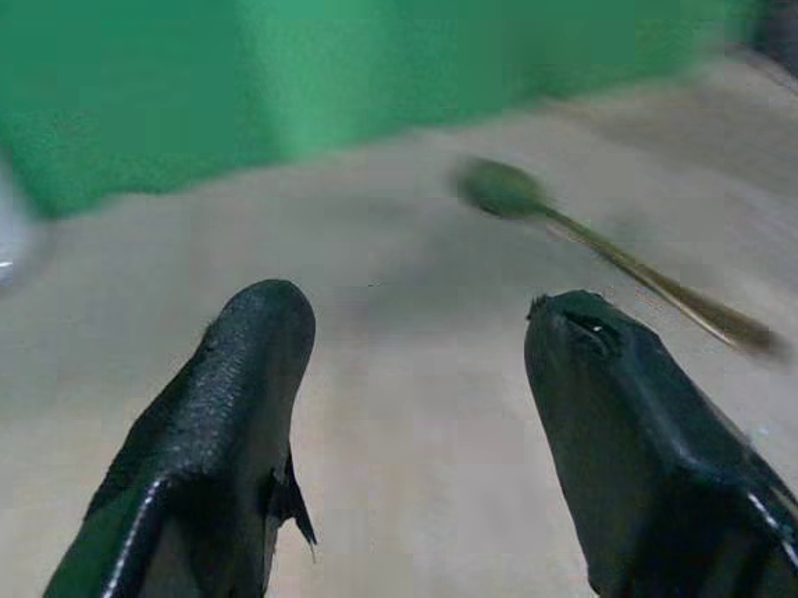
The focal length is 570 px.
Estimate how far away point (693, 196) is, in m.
0.31
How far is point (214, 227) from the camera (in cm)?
37.2
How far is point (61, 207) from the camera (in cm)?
41.8
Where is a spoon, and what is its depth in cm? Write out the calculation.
Location: (535, 202)
Endpoints: (462, 168), (784, 344)
Size in the image = √((784 - 462)² + (344 - 168)²) = 367 px
True size ≈ 19.1 cm
Distance from the camera = focal length · true size / size in the image = 570 · 19.1 / 367 = 29.7 cm
